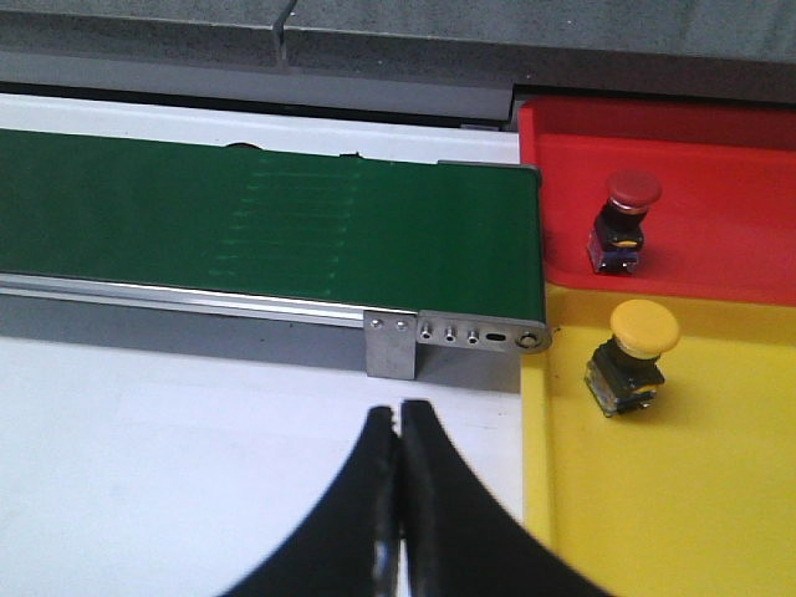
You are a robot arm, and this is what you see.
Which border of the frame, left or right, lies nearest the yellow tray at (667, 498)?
right

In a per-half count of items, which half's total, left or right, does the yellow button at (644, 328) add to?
right

